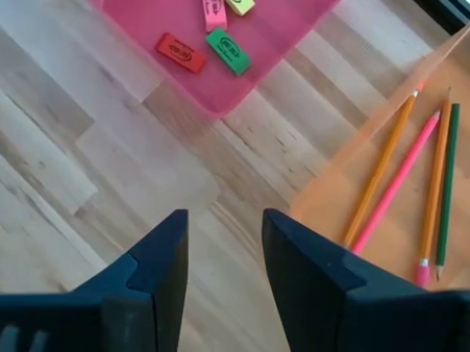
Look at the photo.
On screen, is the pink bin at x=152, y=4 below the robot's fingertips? no
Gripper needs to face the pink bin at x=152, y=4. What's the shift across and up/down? 0.056 meters to the left, then 0.089 meters up
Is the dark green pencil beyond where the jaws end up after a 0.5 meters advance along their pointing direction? no
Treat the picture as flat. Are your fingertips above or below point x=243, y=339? above
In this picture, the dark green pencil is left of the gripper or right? right
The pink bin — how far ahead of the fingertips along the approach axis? approximately 0.280 meters
